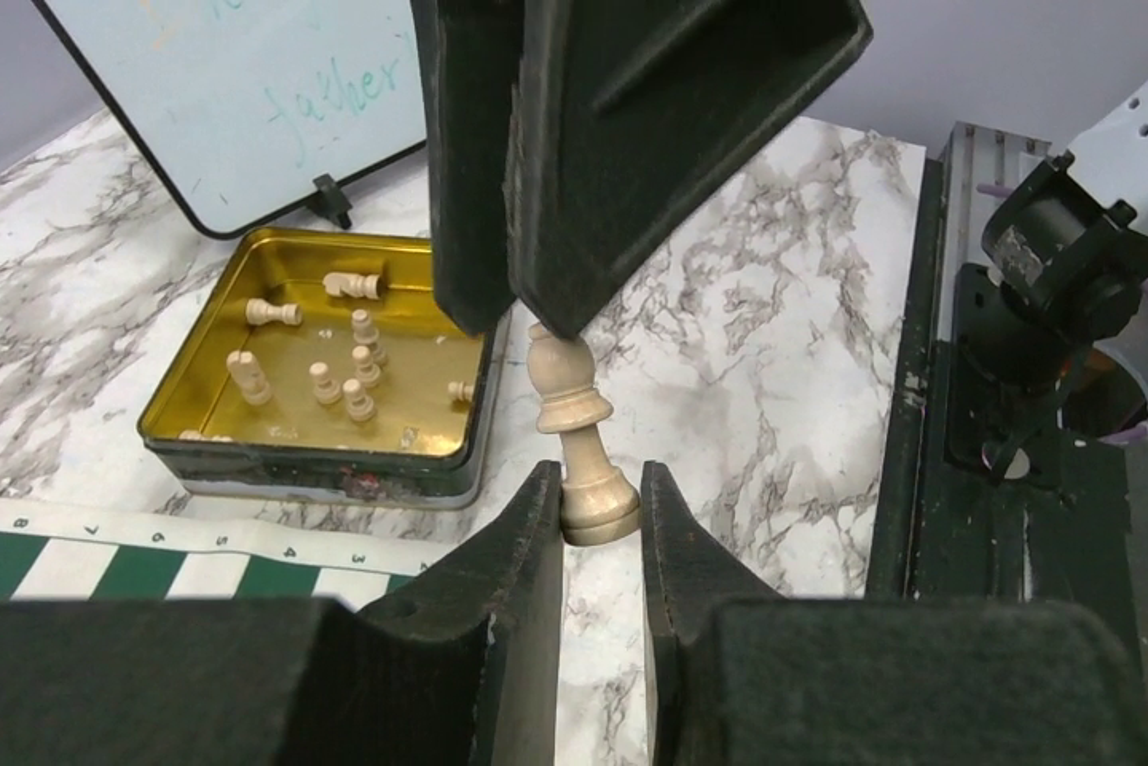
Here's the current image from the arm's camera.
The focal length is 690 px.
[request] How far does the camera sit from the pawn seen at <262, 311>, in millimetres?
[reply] roughly 452 mm
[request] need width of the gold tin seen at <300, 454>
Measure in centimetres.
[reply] roughly 18.1 cm
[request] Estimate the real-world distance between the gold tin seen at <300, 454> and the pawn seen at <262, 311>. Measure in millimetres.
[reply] roughly 151 mm
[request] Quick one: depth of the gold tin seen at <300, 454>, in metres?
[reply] roughly 0.351 m
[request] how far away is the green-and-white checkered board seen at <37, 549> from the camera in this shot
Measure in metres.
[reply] roughly 0.361 m
